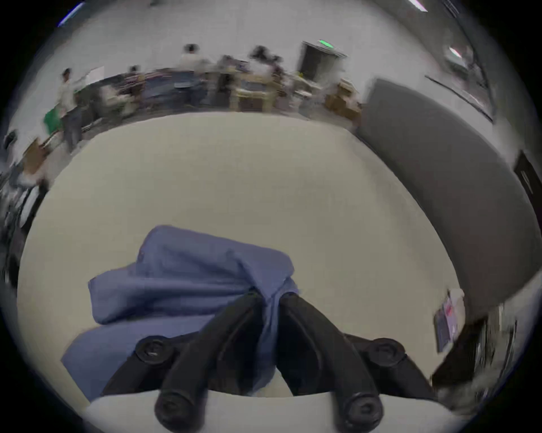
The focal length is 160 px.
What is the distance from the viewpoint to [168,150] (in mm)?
494

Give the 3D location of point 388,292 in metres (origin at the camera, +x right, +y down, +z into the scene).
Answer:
(0.276, 0.177, 0.284)

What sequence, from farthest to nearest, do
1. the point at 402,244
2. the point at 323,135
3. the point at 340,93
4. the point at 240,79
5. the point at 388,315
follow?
the point at 340,93, the point at 240,79, the point at 323,135, the point at 402,244, the point at 388,315

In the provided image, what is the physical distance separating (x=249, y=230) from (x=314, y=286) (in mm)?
174

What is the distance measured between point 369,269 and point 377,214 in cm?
21.3

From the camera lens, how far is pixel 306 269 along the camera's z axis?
11.77 inches

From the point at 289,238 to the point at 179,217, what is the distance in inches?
9.80

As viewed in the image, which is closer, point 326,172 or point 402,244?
point 402,244

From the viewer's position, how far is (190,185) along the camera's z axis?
392 mm

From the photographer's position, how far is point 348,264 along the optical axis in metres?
0.318

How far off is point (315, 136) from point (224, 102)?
3.108m

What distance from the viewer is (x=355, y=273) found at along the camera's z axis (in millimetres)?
306

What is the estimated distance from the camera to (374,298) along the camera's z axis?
272 mm

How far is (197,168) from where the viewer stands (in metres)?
0.442

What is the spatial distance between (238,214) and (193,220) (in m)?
0.102

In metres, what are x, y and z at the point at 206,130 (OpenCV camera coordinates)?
(-0.297, -0.403, 0.634)

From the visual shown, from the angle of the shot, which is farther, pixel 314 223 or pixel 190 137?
pixel 190 137

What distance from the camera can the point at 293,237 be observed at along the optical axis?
1.118ft

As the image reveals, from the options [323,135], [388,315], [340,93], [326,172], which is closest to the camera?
[388,315]

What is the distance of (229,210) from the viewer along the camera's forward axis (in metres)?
0.359

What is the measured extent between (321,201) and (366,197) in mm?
197

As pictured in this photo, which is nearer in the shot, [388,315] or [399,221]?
[388,315]

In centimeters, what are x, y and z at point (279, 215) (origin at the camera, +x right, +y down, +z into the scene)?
(1.9, -0.3, 37.2)
